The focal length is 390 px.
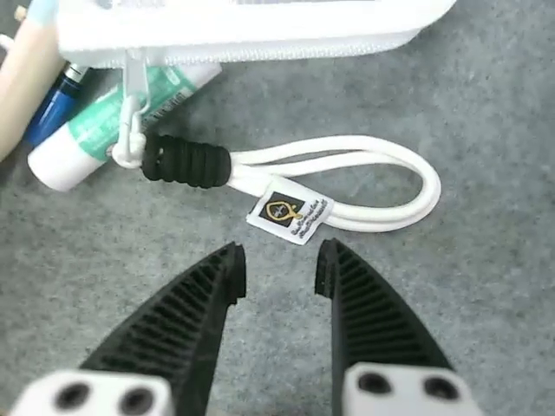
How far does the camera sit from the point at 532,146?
0.536 ft

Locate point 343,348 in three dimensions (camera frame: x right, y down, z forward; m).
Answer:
(0.016, 0.032, 0.087)

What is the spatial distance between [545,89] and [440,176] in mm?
52

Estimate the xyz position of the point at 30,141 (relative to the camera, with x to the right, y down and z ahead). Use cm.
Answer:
(-9.6, -2.4, 15.6)

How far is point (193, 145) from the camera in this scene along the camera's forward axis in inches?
5.71

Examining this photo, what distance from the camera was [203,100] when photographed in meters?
0.159

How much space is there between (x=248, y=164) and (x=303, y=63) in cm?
4.5

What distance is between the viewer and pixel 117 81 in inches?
6.21

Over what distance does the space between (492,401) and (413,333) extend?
0.146m

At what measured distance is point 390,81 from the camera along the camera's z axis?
0.516 ft

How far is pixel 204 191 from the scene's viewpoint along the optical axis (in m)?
0.169

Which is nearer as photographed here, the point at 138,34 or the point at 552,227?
the point at 138,34

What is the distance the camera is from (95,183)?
0.168 metres

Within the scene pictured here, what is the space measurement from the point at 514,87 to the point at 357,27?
80 mm

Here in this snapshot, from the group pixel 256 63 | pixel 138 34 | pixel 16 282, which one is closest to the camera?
pixel 138 34

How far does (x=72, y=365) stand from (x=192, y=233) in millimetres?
91

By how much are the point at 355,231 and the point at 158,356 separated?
0.362ft

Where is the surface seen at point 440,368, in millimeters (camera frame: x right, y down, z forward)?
(34, 34, 80)

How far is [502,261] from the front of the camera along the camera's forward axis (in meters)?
0.176

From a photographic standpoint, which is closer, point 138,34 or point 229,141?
point 138,34

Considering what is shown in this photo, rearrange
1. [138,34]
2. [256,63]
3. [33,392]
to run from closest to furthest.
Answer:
[33,392] → [138,34] → [256,63]

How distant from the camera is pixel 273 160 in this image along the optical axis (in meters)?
0.164

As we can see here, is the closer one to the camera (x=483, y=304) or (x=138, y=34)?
(x=138, y=34)
